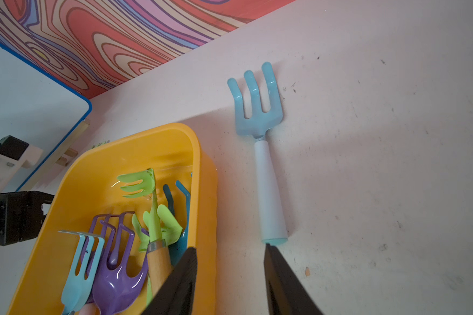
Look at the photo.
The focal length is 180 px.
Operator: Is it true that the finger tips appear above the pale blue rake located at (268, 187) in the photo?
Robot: no
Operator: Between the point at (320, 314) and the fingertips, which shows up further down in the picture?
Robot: the point at (320, 314)
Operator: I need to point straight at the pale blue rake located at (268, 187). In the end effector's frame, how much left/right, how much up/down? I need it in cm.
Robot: 3.4 cm right, then 2.6 cm down
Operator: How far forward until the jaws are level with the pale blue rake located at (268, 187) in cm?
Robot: approx. 9.1 cm
